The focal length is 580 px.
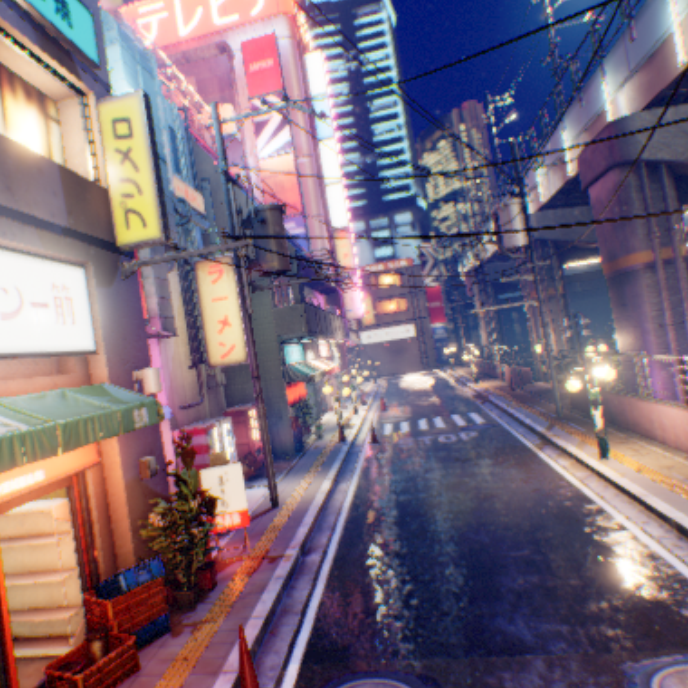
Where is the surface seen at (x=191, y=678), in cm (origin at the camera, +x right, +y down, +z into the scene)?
(-181, 388, 659)

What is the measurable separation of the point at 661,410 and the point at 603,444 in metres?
1.65

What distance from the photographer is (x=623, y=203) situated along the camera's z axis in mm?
19493

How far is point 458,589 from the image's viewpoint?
8.79m

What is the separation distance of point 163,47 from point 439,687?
1894 inches

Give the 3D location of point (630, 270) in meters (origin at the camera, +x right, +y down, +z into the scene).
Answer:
(8.94, -2.36, 19.77)

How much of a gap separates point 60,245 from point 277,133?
37.2 m

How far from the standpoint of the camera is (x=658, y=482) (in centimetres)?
1223

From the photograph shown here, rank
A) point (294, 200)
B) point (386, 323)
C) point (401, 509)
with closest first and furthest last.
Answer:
point (401, 509) < point (294, 200) < point (386, 323)

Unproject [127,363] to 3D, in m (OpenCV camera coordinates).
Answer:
(-3.53, 0.30, 8.99)

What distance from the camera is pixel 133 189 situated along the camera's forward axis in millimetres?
9255

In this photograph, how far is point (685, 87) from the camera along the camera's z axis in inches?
705

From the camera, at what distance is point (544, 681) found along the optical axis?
6.35m

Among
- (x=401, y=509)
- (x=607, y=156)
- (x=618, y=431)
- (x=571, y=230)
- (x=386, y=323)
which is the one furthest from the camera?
(x=386, y=323)

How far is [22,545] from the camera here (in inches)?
313

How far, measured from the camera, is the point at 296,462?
19423 mm

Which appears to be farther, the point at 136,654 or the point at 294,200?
the point at 294,200

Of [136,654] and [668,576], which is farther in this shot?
[668,576]

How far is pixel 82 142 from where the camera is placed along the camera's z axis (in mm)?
9257

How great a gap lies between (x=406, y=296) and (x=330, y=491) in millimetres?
53144

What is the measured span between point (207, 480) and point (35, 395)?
4.70 metres

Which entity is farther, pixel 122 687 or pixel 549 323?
pixel 549 323

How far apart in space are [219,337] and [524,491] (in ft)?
30.7
